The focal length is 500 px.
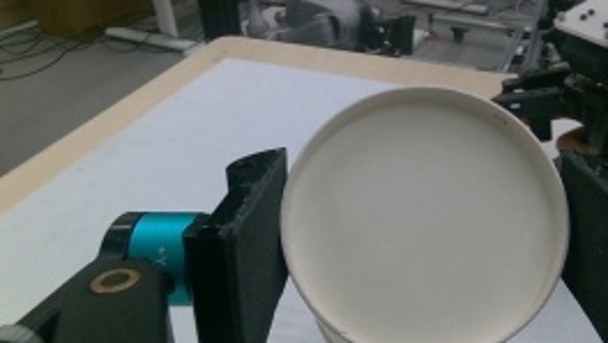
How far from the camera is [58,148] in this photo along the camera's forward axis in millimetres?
530

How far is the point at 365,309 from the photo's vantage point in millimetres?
85

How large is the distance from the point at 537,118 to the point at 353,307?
13.66 inches

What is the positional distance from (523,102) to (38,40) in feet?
8.387

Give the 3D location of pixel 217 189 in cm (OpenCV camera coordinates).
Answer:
(-7.3, 1.6, 44.6)

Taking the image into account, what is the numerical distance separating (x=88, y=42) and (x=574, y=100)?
7.962 feet

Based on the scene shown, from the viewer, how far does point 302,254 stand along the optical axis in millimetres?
90

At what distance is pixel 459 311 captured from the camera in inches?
3.23

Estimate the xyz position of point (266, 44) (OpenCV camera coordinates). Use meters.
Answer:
(-0.053, -0.186, 0.750)

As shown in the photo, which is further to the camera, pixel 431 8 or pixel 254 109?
pixel 431 8

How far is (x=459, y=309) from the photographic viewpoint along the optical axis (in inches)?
3.23

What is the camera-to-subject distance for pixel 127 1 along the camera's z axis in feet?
7.861

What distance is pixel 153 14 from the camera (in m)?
2.507

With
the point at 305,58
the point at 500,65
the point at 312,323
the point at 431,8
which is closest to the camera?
the point at 312,323

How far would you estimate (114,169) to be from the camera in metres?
0.479

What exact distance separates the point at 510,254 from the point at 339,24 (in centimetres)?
193.6

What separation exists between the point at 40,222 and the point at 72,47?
7.210 ft

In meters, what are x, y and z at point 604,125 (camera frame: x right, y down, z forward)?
(0.209, -0.032, 0.321)

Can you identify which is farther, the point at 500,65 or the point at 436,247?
the point at 500,65

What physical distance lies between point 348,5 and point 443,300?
2017mm

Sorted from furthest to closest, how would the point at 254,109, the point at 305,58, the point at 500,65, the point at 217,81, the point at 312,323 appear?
1. the point at 500,65
2. the point at 305,58
3. the point at 217,81
4. the point at 254,109
5. the point at 312,323

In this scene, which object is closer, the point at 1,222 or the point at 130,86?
the point at 1,222

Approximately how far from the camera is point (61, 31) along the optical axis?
2.322 m
